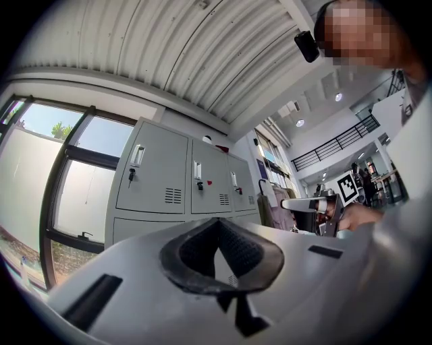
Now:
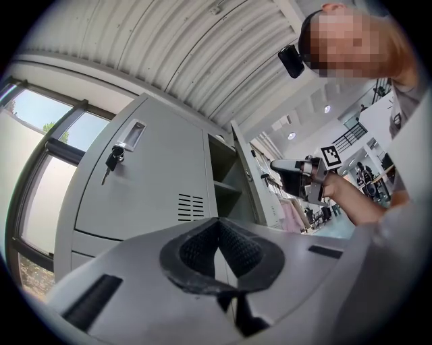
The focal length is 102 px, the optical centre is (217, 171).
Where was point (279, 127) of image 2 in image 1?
[287, 113]
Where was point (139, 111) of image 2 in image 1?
[139, 137]
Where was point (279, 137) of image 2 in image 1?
[288, 123]
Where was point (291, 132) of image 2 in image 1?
[299, 119]
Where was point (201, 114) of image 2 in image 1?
[200, 107]
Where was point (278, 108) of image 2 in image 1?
[276, 99]
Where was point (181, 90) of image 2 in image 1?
[179, 87]
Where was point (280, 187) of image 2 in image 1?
[285, 175]
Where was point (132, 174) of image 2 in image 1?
[141, 180]
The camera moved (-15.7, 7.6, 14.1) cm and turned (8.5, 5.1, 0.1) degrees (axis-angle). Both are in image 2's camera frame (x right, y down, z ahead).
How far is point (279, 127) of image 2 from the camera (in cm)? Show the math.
In image 1: (287, 113)
Lens distortion: too large to triangulate
Depth ~ 442.0 cm
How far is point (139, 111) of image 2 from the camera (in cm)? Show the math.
In image 1: (139, 137)
Lens distortion: too large to triangulate
Depth ~ 23.0 cm
